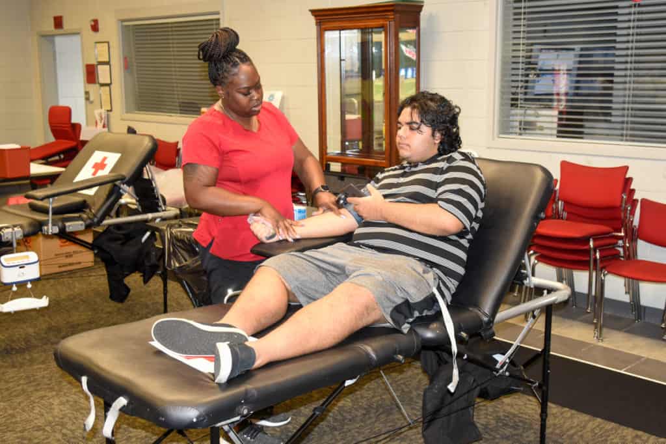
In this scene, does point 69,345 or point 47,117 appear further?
point 47,117

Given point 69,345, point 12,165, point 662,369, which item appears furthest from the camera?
point 12,165

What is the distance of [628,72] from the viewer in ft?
12.8

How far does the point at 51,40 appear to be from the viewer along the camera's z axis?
905 centimetres

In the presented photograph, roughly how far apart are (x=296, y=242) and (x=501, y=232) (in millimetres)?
667

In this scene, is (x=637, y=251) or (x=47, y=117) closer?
(x=637, y=251)

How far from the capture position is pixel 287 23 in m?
5.64

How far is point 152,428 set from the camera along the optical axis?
2.69 meters

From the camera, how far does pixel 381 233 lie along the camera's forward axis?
91.2 inches

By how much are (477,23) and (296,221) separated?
2.43m

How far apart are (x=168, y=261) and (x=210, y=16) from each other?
14.0ft

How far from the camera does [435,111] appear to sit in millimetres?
2330

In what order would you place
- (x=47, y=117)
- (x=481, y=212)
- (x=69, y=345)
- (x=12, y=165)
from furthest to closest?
(x=47, y=117) → (x=12, y=165) → (x=481, y=212) → (x=69, y=345)

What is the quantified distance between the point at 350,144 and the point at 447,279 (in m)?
2.83

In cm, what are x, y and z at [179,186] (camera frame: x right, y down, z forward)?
(-99, -23, 463)

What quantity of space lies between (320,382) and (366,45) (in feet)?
10.8

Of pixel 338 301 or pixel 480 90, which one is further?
pixel 480 90

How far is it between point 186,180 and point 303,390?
0.93 meters

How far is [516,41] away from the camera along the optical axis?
14.1ft

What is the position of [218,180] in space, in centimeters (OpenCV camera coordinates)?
(-38, -14, 241)

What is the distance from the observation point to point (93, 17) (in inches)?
311

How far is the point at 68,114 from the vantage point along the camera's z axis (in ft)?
23.7

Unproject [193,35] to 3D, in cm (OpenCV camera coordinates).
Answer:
(-132, -177, 681)
